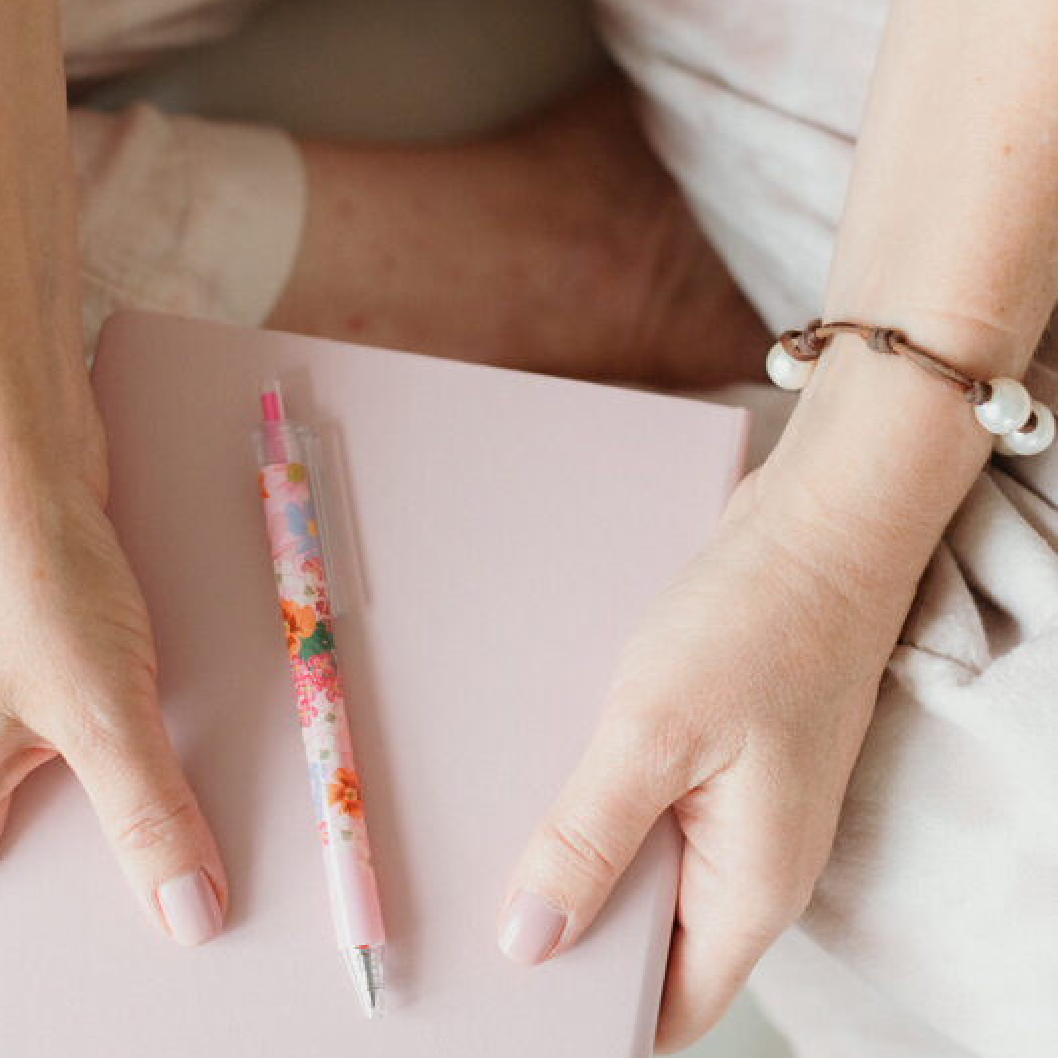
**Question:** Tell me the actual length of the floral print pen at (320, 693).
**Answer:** about 13.8 centimeters

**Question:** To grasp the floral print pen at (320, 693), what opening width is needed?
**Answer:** about 1.0 centimeters

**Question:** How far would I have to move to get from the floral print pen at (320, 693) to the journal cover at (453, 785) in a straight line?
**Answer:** about 3.5 centimeters

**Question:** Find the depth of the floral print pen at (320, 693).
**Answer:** about 54.6 centimeters

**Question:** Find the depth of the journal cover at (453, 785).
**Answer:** about 54.8 centimeters

